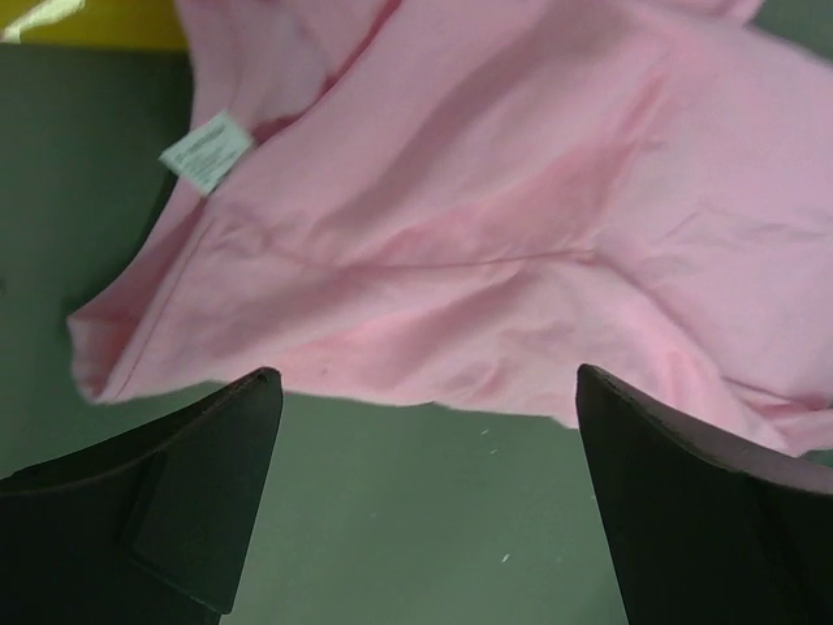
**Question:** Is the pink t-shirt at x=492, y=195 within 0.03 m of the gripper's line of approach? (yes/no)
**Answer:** no

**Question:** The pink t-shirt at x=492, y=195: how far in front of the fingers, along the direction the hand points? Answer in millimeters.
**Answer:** 139 mm

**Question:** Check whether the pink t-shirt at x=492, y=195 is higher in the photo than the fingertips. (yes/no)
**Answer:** yes

